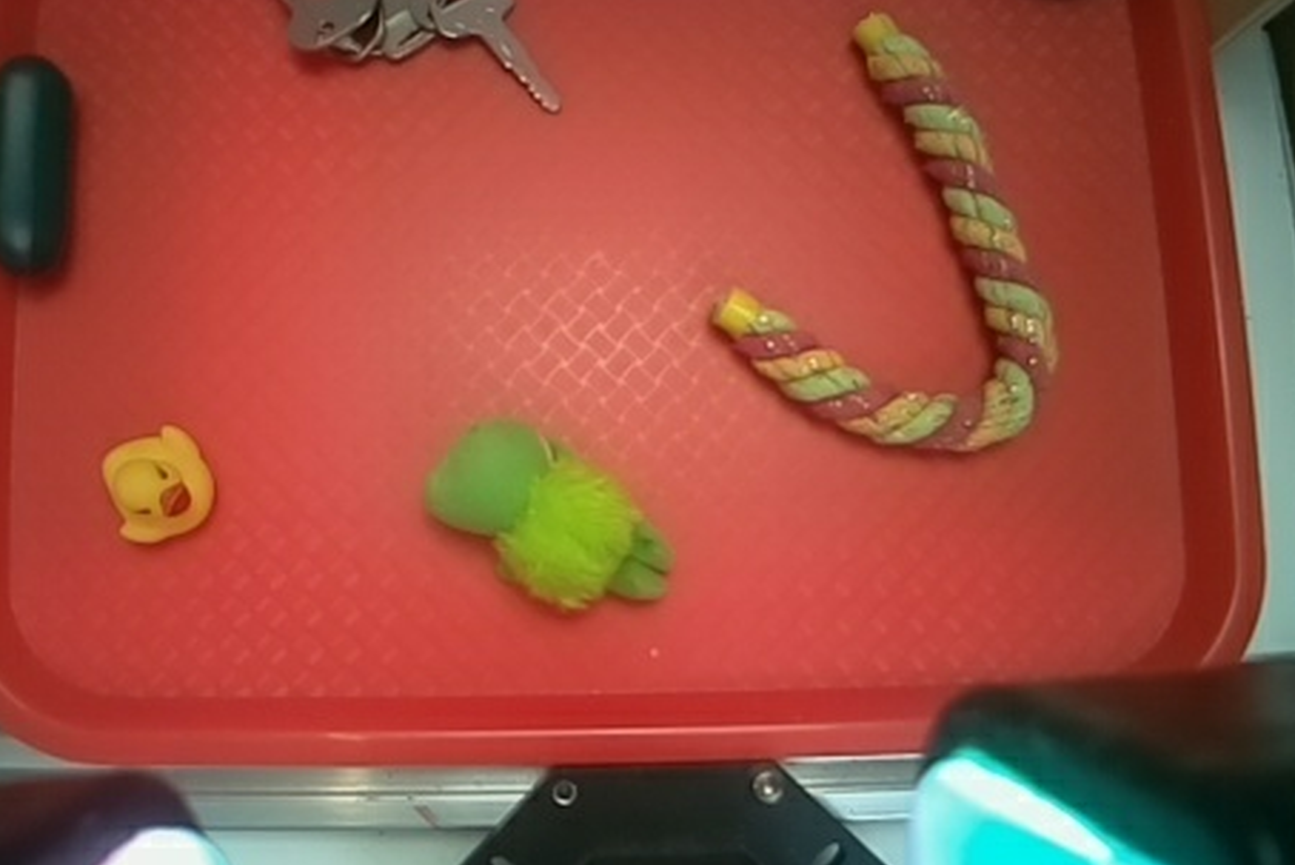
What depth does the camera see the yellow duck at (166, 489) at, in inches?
10.9 in
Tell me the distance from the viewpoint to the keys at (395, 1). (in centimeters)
29.2 cm
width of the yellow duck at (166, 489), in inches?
1.2 in
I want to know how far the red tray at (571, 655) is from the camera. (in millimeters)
282 mm
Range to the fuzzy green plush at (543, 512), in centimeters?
26.5 cm
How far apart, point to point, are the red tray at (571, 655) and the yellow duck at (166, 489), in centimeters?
13.0 cm
